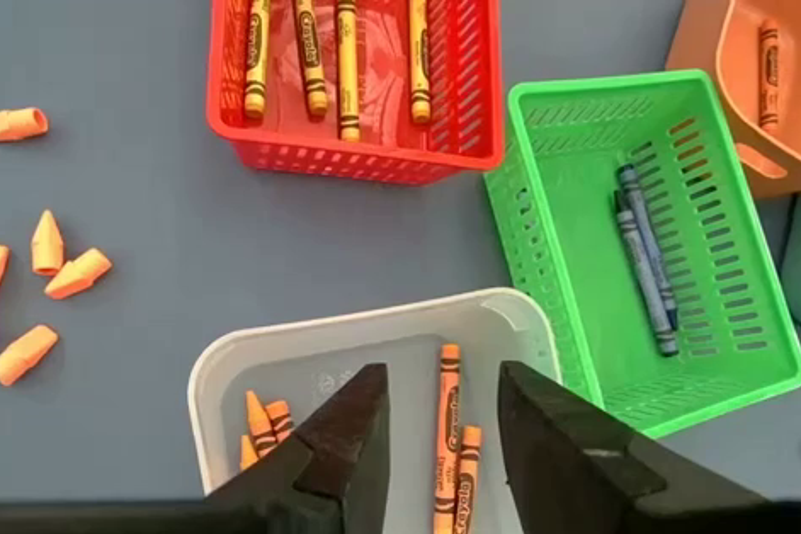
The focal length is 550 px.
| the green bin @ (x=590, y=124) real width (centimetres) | 11 |
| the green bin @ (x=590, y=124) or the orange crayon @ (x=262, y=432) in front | orange crayon |
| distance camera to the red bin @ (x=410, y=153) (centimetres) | 21 |
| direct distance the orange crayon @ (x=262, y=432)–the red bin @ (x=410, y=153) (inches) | 5 |
